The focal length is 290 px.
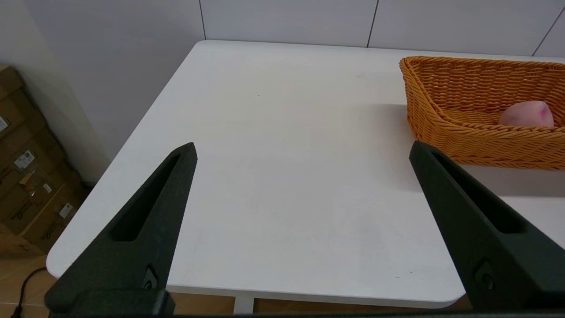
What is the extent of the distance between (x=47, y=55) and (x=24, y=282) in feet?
2.650

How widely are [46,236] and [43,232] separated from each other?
0.075 ft

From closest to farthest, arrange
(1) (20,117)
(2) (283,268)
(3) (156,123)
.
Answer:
(2) (283,268)
(3) (156,123)
(1) (20,117)

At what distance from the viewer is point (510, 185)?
0.383 m

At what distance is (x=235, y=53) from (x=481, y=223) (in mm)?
633

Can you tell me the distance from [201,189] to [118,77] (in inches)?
23.18

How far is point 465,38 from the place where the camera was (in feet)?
2.192

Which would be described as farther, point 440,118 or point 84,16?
point 84,16

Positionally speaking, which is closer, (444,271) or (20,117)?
(444,271)

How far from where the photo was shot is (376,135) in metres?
0.448

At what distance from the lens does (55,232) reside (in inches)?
42.94

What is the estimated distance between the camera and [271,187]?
1.177 ft

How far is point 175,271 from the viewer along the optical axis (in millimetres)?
277

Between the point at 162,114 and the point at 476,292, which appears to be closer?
the point at 476,292

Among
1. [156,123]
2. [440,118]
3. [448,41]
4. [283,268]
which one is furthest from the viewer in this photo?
[448,41]

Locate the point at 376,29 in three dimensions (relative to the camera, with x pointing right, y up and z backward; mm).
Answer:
(208, 309, -658)

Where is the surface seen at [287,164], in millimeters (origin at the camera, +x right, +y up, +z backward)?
(0, -2, -390)

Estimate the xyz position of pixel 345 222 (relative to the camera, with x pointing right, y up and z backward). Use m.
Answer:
(0.067, -0.069, -0.328)

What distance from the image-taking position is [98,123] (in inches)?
34.12

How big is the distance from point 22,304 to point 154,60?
3.175ft

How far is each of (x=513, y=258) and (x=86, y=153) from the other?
1319 millimetres

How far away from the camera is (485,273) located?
0.077 metres

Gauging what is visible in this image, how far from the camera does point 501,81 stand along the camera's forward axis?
46.8 centimetres
